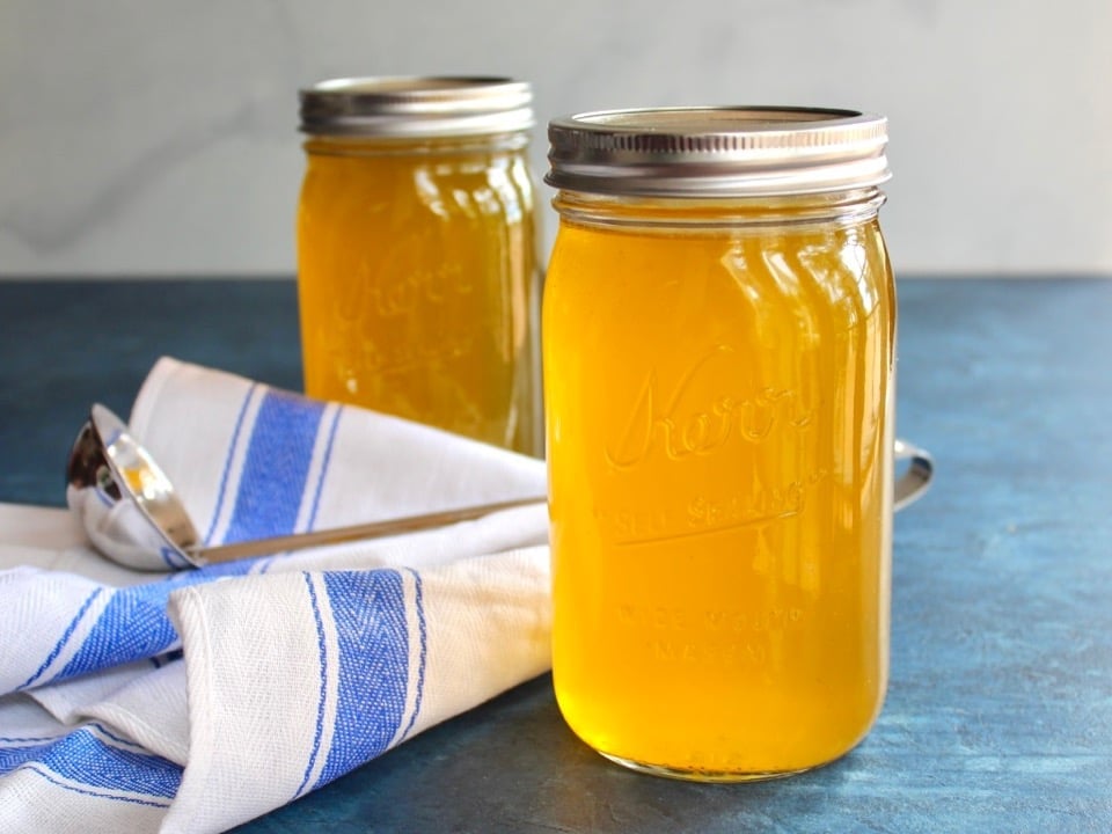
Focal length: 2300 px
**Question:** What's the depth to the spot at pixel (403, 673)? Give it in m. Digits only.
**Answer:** 0.619

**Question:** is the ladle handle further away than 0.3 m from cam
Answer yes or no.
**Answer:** yes

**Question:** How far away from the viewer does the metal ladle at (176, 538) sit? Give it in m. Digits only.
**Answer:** 0.735

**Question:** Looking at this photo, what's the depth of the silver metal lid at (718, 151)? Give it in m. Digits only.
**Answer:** 0.563

